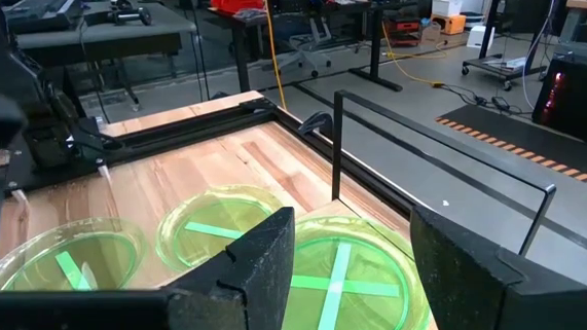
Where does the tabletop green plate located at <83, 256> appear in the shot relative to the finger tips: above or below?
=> below
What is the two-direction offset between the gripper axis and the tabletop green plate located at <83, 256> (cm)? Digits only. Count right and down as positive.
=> -29.0, 18.1
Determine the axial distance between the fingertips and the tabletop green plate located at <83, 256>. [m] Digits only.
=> 0.225
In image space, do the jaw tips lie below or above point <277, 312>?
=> above
